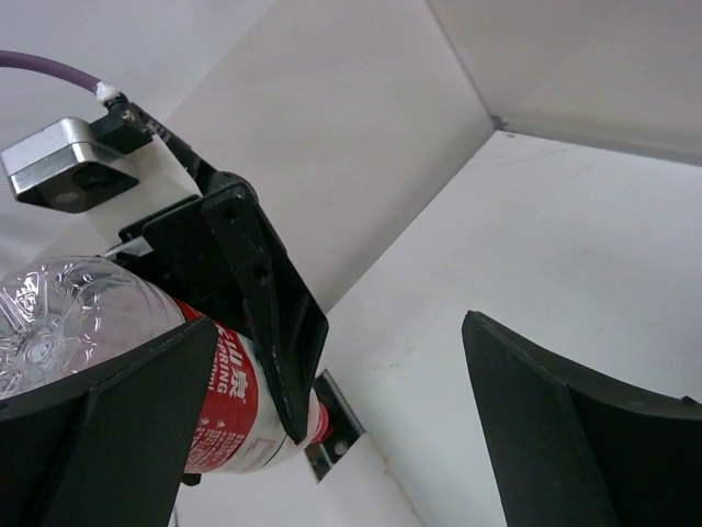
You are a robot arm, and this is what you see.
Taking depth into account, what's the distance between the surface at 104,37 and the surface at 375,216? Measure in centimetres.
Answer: 66.2 centimetres
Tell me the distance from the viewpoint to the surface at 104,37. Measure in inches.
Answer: Around 28.4 inches.
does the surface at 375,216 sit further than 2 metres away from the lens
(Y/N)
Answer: N.
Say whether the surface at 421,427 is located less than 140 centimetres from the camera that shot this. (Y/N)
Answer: Y.
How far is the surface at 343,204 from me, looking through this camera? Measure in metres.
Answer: The depth is 1.048 metres.
